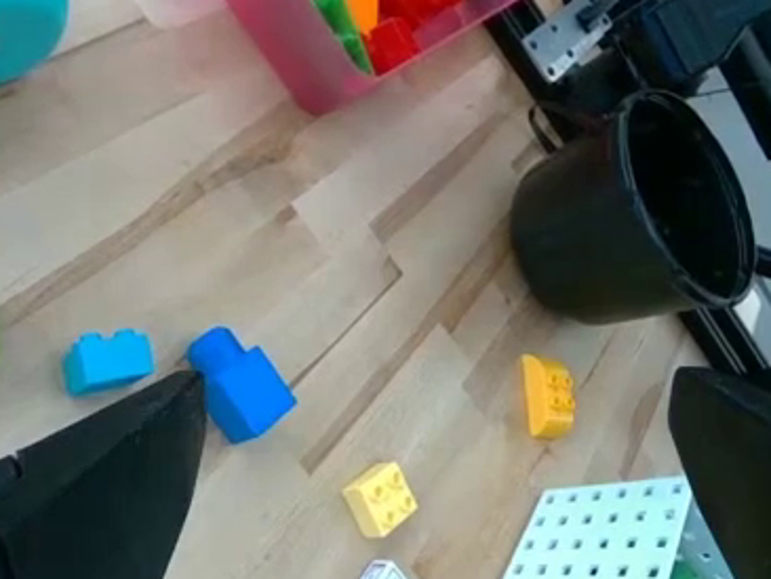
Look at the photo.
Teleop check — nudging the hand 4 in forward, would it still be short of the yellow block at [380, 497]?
yes
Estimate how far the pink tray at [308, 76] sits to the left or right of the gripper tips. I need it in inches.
left: 2.4 in
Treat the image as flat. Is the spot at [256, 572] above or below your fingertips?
below
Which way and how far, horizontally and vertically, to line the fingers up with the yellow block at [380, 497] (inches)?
left: 0.5 in / down: 7.9 in
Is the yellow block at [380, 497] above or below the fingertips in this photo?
below
